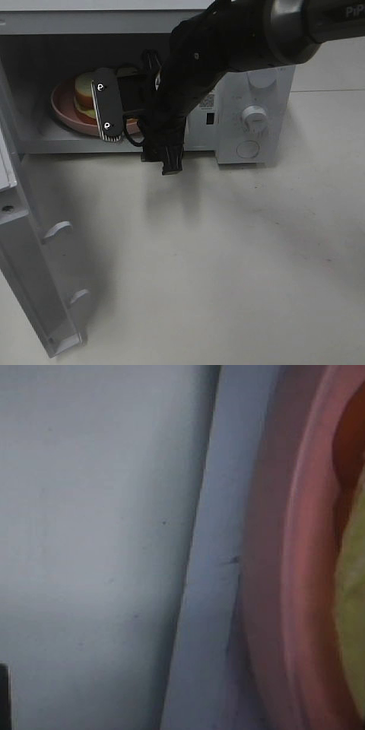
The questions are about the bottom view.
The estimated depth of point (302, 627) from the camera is 7 in.
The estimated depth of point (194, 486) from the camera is 9 in.
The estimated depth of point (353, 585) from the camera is 7 in.
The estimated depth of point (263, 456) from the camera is 7 in.
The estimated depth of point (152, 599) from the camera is 9 in.
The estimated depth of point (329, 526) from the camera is 7 in.
